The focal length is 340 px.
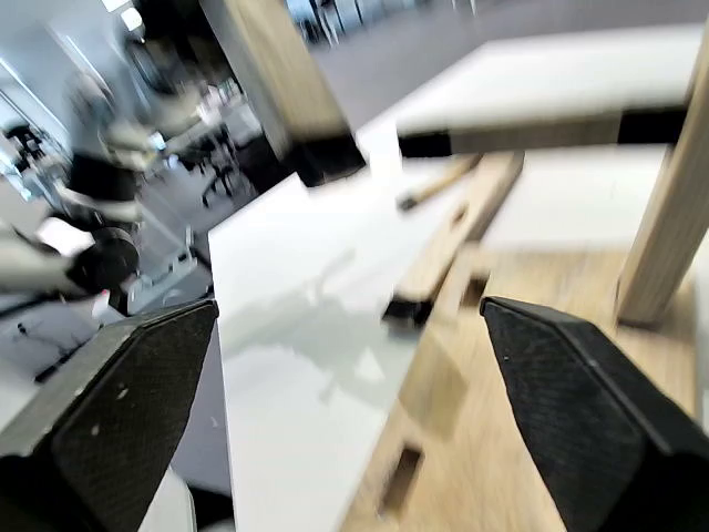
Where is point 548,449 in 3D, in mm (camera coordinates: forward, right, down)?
(70, 41, 34)

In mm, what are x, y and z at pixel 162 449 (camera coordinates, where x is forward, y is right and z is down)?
(72, -40, 35)

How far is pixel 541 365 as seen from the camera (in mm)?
72

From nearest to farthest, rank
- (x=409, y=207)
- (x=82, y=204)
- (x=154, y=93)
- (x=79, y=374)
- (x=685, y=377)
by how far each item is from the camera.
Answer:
(x=79, y=374) < (x=685, y=377) < (x=154, y=93) < (x=82, y=204) < (x=409, y=207)

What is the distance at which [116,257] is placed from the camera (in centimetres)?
34.4

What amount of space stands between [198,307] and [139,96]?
0.846 ft

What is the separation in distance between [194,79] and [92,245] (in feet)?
0.666

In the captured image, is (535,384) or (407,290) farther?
(407,290)

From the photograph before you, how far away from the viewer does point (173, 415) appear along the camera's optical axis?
76mm

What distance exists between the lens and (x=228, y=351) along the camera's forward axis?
400 mm

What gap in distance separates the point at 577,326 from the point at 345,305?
0.300 meters

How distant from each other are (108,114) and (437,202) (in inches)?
13.36

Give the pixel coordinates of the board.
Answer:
(487, 464)

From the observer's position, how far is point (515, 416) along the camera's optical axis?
0.273 feet

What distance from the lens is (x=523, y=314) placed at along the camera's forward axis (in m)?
0.079

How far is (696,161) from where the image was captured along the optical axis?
10.9 centimetres

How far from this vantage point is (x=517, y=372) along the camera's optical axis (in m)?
0.082

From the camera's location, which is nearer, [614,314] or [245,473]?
[614,314]
